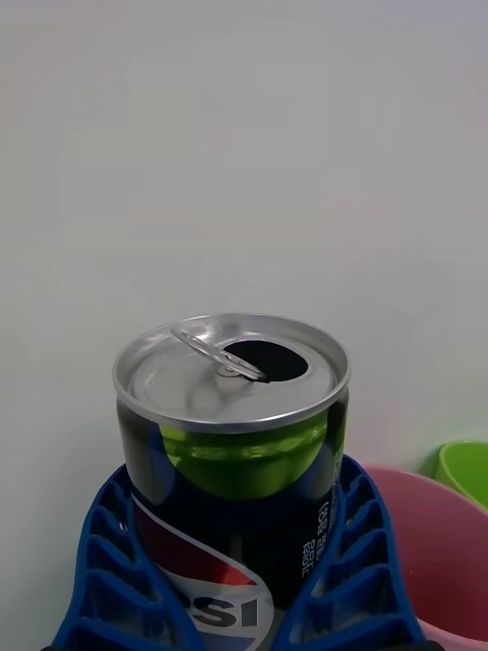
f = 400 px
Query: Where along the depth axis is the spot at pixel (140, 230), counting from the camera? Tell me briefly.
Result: 215 millimetres from the camera.
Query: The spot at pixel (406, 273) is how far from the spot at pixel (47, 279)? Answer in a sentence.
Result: I'd say 263 millimetres.
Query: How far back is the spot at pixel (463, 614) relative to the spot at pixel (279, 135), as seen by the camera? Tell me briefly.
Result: by 105 millimetres
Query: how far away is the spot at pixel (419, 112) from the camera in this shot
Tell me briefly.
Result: Looks like 282 millimetres.
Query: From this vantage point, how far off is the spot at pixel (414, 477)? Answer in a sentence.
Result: The camera is 381 millimetres from the spot at pixel (414, 477).
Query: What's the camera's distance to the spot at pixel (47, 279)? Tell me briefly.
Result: Close to 200 millimetres.
